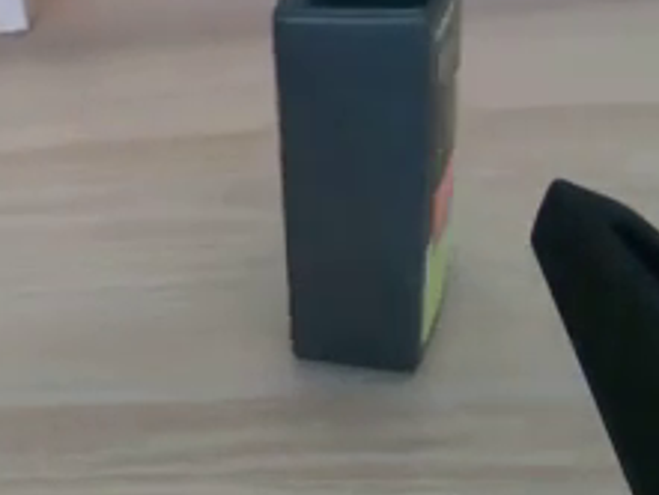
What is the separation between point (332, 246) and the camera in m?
0.243

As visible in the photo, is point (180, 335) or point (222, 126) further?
point (222, 126)

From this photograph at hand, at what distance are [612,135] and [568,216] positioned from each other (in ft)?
0.837

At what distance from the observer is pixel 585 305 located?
116mm

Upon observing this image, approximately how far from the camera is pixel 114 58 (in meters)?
0.435

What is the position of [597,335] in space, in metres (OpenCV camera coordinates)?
(0.027, 0.009, 0.113)

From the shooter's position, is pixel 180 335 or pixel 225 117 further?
pixel 225 117

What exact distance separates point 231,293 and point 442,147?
86 millimetres

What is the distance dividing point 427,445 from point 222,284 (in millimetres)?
84

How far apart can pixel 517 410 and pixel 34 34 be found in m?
0.313

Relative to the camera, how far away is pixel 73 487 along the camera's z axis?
9.25 inches

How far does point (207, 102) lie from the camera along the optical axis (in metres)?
0.396

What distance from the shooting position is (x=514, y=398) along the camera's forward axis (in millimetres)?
262

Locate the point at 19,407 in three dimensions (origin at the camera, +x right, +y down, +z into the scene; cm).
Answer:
(-8.5, 4.4, 25.8)

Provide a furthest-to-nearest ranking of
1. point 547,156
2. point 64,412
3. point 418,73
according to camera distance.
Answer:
1. point 547,156
2. point 64,412
3. point 418,73

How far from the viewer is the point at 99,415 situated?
255mm

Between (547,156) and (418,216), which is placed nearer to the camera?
(418,216)

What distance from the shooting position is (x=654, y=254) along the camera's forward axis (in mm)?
112

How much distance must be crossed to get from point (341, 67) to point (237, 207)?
0.419ft

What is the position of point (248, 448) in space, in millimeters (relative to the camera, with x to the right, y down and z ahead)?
(-21, 51, 247)

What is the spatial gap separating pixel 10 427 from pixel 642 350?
190 millimetres

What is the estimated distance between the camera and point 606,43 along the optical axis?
42.0 cm

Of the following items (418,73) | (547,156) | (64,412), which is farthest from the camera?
(547,156)
